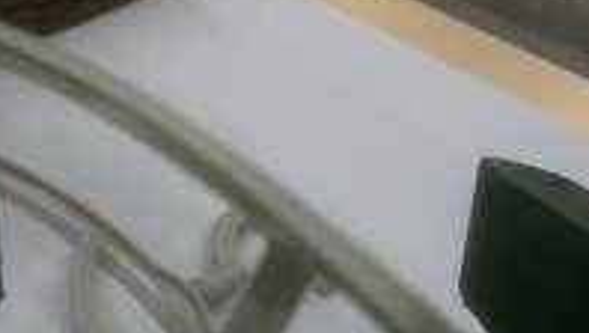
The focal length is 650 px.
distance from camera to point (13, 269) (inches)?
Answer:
~11.4in.
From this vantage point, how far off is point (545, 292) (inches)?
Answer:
~3.6in.
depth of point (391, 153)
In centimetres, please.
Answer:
~39.2cm.
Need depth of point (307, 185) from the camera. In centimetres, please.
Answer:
~36.1cm.
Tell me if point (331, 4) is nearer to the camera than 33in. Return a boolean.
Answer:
True
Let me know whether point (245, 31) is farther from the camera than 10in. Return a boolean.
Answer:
True
